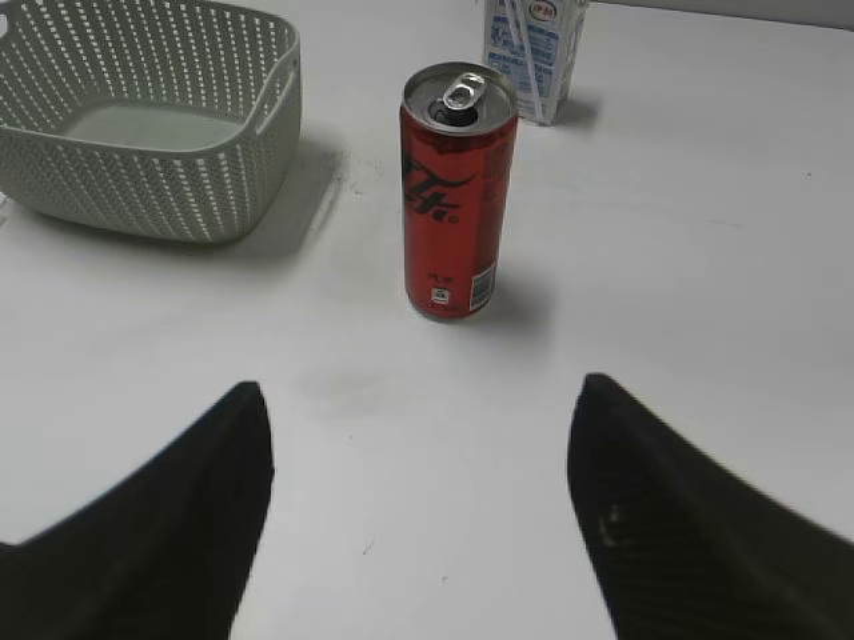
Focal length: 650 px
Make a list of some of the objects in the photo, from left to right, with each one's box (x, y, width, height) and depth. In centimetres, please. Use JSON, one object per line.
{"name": "gray plastic basket", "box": [0, 0, 302, 244], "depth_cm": 51.1}
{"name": "red soda can", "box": [400, 63, 118, 256], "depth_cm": 29.1}
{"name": "white drink carton", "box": [483, 0, 107, 124], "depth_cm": 45.6}

